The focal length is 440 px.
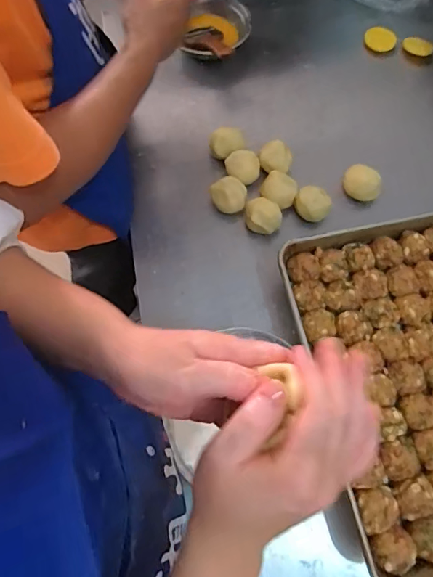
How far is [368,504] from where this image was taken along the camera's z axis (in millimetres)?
504

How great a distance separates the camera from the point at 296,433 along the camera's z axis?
10.52 inches

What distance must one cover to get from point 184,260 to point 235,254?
7.7 centimetres

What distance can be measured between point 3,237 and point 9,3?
0.19 m

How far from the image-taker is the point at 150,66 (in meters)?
0.50

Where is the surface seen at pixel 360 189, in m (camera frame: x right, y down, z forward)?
(0.229, -0.158, 0.660)

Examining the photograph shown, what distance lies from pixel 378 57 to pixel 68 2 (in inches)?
23.26

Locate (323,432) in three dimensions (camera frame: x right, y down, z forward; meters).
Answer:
(0.065, 0.084, 0.271)

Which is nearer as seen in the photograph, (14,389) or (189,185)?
(14,389)

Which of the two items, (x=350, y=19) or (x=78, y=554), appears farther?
(x=350, y=19)

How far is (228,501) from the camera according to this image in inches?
10.89

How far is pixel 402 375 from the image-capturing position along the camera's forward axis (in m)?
0.55

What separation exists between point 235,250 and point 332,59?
445 mm

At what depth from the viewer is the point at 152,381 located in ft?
0.95

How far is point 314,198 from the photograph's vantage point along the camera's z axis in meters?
0.65

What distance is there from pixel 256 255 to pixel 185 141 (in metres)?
0.26

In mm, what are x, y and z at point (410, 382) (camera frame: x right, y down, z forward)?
(242, 113, 546)

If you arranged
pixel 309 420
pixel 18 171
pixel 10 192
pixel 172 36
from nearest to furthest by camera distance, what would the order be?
pixel 309 420
pixel 18 171
pixel 10 192
pixel 172 36

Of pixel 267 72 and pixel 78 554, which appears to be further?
pixel 267 72

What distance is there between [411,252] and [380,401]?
8.45 inches

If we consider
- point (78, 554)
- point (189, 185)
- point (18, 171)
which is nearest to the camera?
point (78, 554)

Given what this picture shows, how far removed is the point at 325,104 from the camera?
2.444 feet

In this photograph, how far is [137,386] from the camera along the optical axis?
294mm
